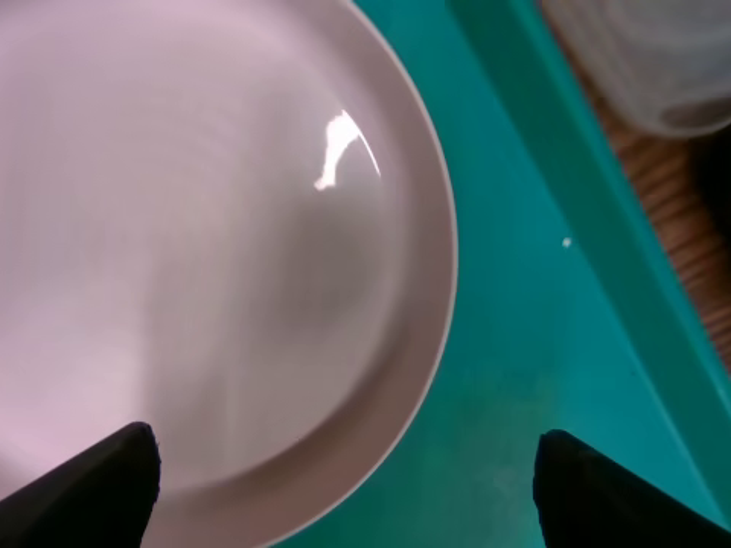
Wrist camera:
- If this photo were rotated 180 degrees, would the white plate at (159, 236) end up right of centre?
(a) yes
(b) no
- a
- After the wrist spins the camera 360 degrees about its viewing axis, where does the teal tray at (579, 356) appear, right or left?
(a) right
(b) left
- a
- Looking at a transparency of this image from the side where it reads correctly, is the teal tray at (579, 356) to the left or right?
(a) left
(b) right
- b
